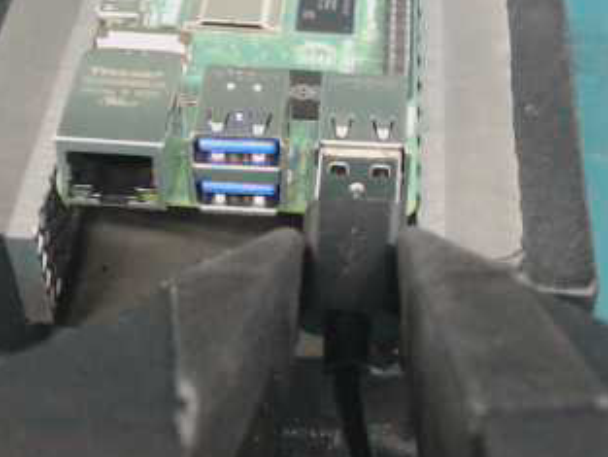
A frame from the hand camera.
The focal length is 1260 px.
- the USB at 358,210/pixel 113,69 farther from lens: pixel 113,69
- camera range to pixel 105,438 (m): 0.082
- fixed PCB position in the image: 270,26
